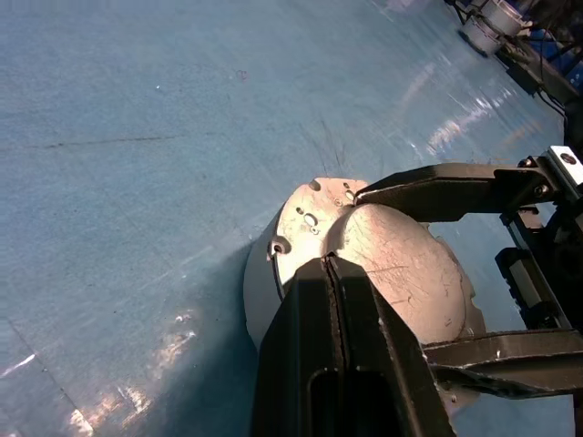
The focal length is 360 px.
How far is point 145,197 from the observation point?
14.7 centimetres

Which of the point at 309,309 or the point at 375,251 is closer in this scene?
the point at 309,309

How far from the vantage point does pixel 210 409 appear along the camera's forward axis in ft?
0.383

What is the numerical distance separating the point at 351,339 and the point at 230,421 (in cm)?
7.5

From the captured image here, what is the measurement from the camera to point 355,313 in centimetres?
7.1

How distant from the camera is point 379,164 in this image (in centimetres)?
25.2

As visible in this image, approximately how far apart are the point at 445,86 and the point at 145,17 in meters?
0.352

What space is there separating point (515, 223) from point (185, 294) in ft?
0.458

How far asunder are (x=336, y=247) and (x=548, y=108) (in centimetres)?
77.9

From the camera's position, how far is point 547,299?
13.5 centimetres

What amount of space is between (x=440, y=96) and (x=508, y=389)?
1.213ft

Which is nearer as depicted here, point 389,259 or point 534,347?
point 534,347

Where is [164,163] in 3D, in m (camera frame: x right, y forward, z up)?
(-0.057, 0.161, 0.026)

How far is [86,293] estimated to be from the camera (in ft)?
0.383

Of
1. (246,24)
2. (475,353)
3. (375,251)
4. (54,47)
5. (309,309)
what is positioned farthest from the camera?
(246,24)

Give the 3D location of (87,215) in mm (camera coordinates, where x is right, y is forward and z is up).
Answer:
(-75, 131, 2)

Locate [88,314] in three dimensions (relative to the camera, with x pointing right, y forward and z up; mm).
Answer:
(-65, 114, -30)

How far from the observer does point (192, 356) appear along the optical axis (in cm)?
12.2

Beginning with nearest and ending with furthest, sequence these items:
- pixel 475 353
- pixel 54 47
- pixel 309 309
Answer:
1. pixel 309 309
2. pixel 475 353
3. pixel 54 47

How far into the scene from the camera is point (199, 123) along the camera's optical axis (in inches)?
7.35

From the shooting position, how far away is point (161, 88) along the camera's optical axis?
0.187m

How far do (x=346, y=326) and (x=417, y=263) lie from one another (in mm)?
67
